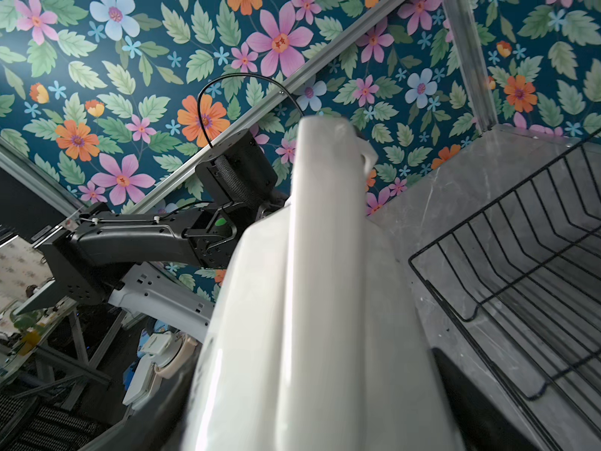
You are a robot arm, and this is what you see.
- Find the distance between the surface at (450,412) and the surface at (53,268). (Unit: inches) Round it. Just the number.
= 19
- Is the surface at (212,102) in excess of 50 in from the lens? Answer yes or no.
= no
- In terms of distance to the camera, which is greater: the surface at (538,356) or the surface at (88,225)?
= surface at (88,225)
